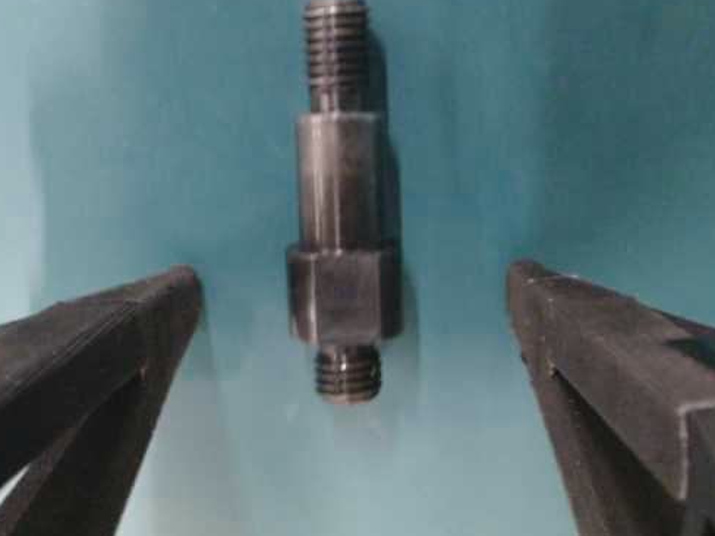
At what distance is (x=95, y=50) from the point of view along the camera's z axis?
15.5 centimetres

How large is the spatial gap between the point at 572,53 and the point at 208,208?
0.067m

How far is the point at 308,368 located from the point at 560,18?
0.244 ft

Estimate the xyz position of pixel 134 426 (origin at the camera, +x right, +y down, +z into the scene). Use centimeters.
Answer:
(-3.3, 2.4, 14.3)

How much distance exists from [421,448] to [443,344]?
2.1cm

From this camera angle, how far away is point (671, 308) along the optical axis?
0.566 ft

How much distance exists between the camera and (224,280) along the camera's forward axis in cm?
16.6

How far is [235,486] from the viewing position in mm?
177

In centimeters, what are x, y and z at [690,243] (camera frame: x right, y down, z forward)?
(5.9, -0.4, 16.9)

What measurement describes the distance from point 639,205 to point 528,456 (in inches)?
1.99

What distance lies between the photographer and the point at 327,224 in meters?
0.151

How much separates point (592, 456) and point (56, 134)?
0.099 meters

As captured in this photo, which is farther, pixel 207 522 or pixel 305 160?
pixel 207 522

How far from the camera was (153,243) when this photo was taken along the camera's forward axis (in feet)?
0.537

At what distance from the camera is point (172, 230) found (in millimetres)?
163

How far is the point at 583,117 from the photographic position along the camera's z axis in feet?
0.531

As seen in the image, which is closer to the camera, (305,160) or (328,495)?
(305,160)

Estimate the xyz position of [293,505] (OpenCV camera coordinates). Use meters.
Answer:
(-0.012, 0.044, 0.178)

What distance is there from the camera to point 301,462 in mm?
176

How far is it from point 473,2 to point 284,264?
54 millimetres
